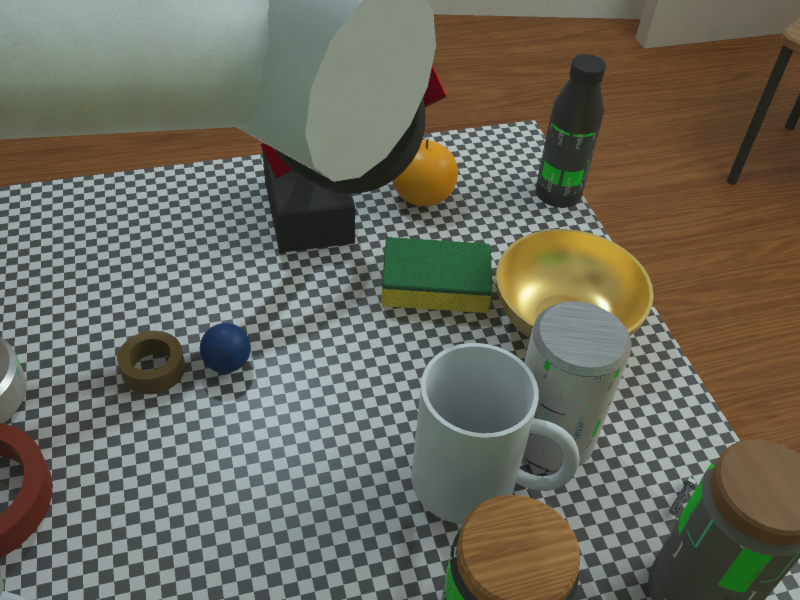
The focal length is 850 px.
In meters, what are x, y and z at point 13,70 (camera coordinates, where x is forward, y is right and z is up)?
(0.246, -0.111, 0.066)

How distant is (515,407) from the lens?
592 millimetres

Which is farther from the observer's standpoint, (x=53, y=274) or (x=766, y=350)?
(x=766, y=350)

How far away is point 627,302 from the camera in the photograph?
28.82 inches

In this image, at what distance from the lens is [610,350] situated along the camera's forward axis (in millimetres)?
559

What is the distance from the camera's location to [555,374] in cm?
55.7

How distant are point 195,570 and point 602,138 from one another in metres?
2.213

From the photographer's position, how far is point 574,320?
22.65 inches

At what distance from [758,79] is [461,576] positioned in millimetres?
2759

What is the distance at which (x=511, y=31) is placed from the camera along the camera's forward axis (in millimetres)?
2953

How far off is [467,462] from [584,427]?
0.098 m

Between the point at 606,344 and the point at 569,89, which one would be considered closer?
the point at 606,344

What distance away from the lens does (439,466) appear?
1.844 feet

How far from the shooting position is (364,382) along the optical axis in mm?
684

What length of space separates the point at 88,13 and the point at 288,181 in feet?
1.706

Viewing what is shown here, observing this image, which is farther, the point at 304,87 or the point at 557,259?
the point at 557,259

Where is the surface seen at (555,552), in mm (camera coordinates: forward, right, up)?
(467, 85, -138)

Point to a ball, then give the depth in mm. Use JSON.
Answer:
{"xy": [225, 347], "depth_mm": 656}
